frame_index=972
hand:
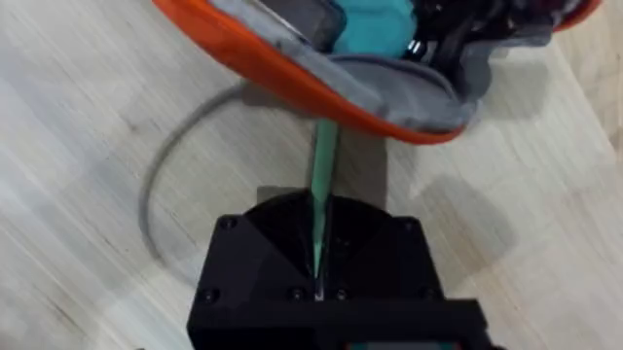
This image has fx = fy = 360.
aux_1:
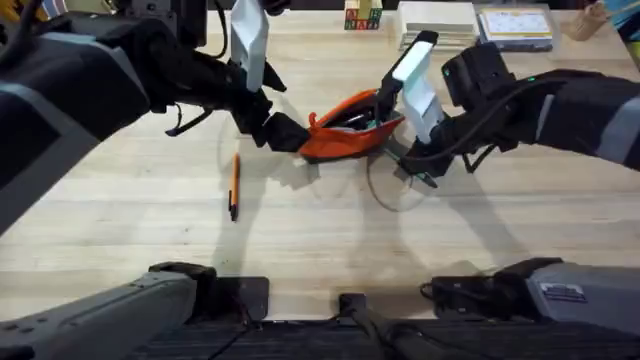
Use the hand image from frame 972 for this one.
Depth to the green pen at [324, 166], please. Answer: 0.196 m
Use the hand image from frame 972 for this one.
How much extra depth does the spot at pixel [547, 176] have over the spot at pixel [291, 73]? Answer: 0.097 m
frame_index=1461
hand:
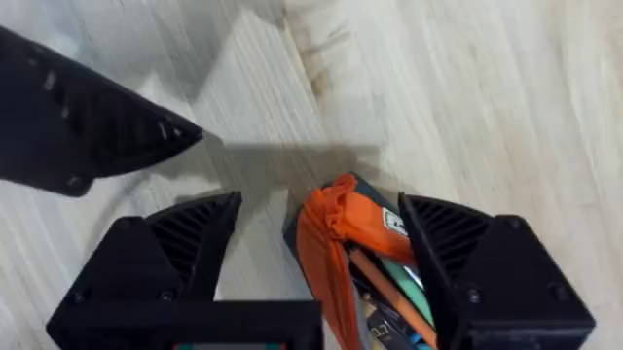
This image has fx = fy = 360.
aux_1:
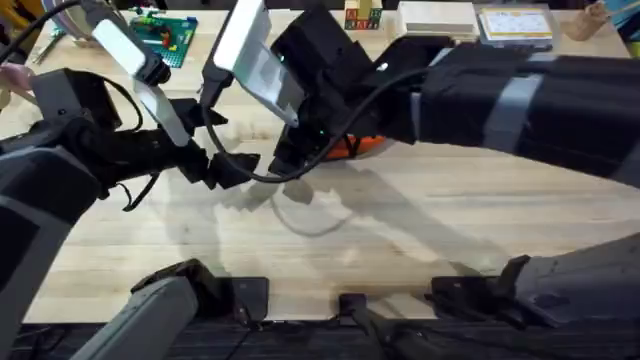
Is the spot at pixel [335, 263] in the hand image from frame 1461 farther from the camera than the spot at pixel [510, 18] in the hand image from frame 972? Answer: yes
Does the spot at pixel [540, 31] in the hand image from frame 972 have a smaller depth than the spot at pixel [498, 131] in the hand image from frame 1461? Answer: yes
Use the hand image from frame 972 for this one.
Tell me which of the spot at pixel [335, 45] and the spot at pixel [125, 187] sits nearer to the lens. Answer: the spot at pixel [335, 45]
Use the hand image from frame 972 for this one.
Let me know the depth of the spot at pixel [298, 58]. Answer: 0.108 m
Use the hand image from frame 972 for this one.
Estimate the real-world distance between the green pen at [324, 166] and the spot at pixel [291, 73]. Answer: 0.093 m
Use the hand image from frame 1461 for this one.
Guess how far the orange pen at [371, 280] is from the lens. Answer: 0.251 m
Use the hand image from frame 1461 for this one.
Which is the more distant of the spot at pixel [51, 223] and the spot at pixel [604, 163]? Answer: the spot at pixel [604, 163]
